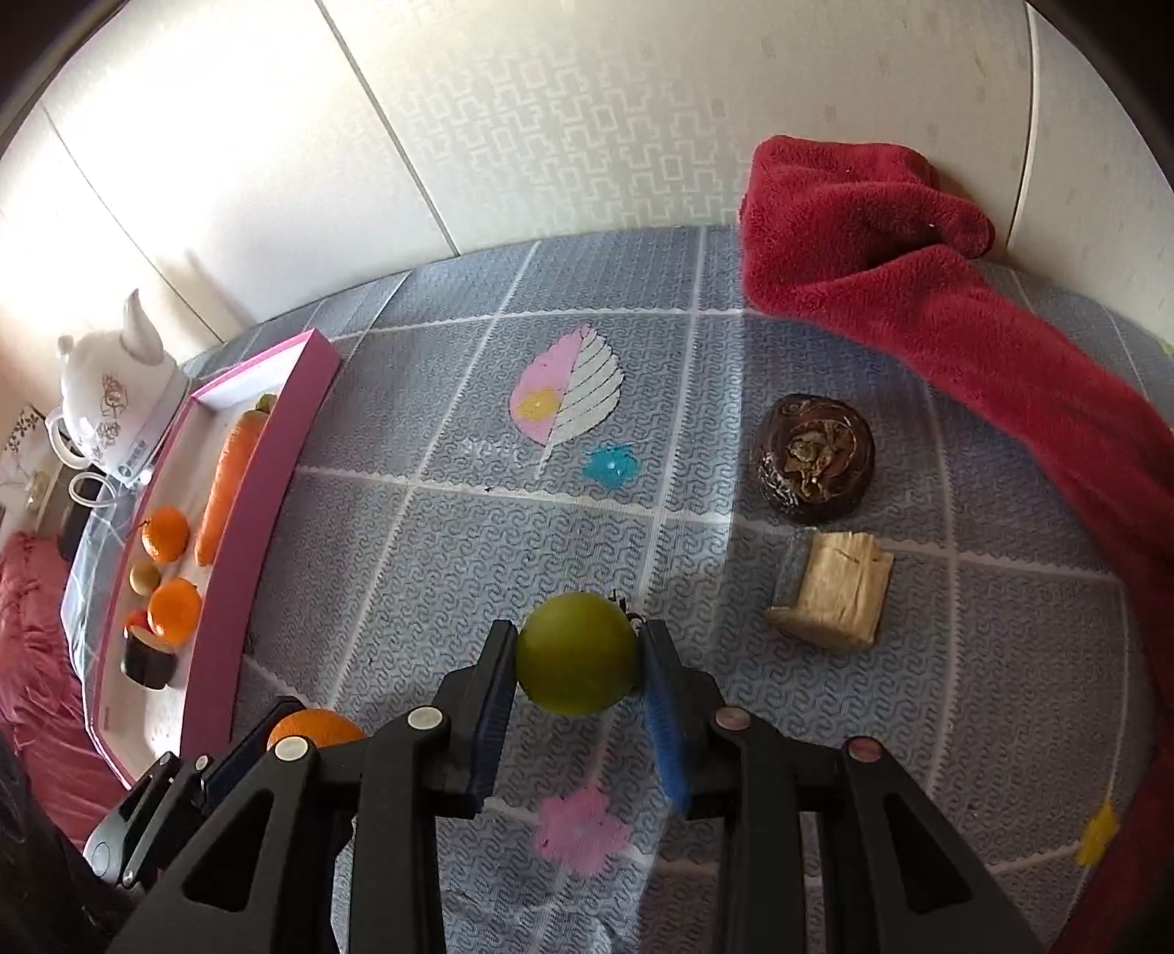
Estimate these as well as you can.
Rotating the image by a full turn, which half holds the long red towel located at (853, 243), left or right?
[1] right [2] left

1

Which vertical edge of the picture, left or right, is nearest to the long red towel located at (853, 243)?
[1] right [2] left

1

